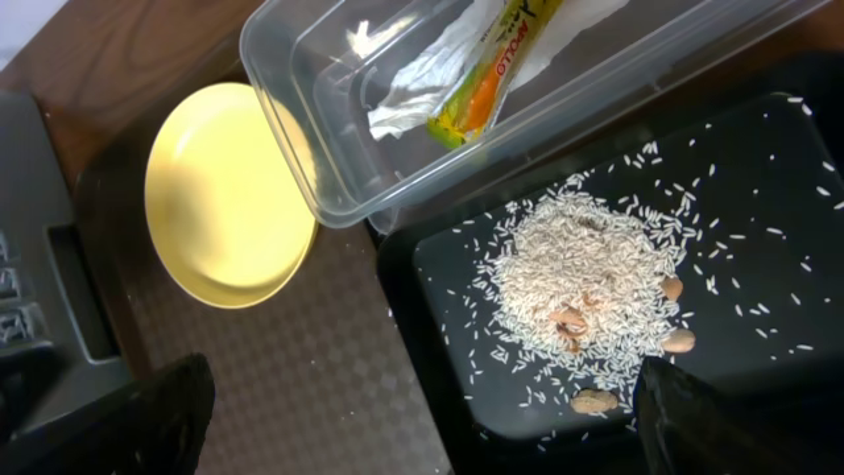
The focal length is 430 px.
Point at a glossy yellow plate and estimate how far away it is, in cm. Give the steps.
Pixel: (230, 218)
Edge pixels: (175, 109), (266, 299)
Apparent span = √((266 - 175)² + (299 - 109)²) = 211 px
Physical span ≈ 18.3 cm
Depth = focal length × physical span / apparent span = 430 × 18.3 / 211 = 37.3 cm
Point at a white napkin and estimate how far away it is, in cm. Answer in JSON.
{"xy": [426, 78], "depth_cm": 28.4}
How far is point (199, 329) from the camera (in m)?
0.395
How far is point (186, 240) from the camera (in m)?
0.388
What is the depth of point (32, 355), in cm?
37.5
